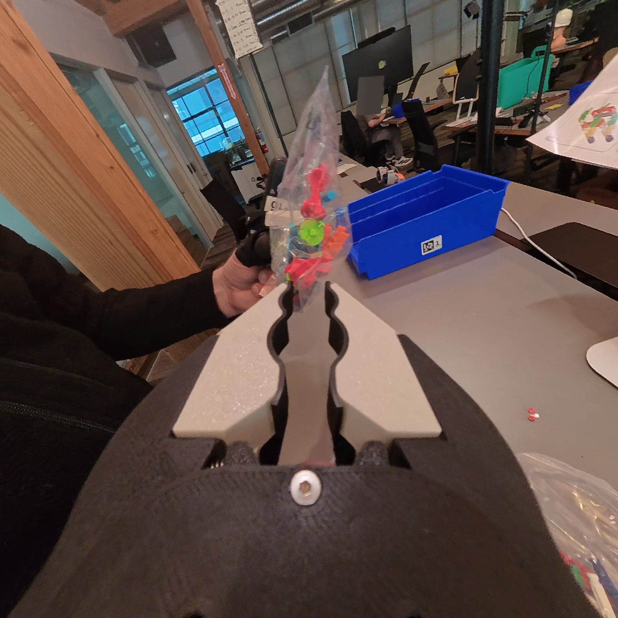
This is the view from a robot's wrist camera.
Quick one: the blue bin at (x=425, y=220) or the surface at (x=6, y=345), which is farther out from the camera?
Answer: the blue bin at (x=425, y=220)
Between the surface at (x=57, y=215) and the surface at (x=33, y=237), which is at greater depth?
Answer: the surface at (x=33, y=237)
Estimate the distance between the camera and the surface at (x=606, y=104).
Answer: approximately 28.3 cm
Say the depth of the surface at (x=476, y=462).
Answer: approximately 5.8 cm
Calculate the distance from the blue bin at (x=425, y=220) to the surface at (x=6, y=345).
Answer: approximately 57.0 cm
What depth would a depth sensor at the camera report for the surface at (x=82, y=74)?
Answer: approximately 296.8 cm
In this picture, how far from the camera is the surface at (x=593, y=538)?
Answer: approximately 20.2 cm
Distance, the surface at (x=476, y=462) to the surface at (x=33, y=237)?
Answer: approximately 231.7 cm
